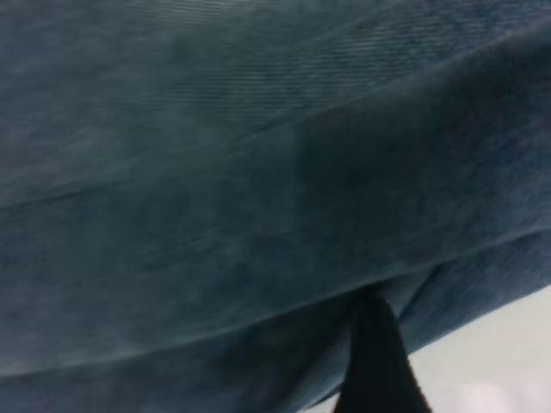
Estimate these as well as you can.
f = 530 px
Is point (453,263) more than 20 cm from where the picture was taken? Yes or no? No
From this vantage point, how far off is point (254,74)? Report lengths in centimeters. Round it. 13 cm
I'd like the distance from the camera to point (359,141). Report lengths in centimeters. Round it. 12 cm
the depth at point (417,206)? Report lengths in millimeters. 124 mm
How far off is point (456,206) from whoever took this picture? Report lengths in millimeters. 123 mm
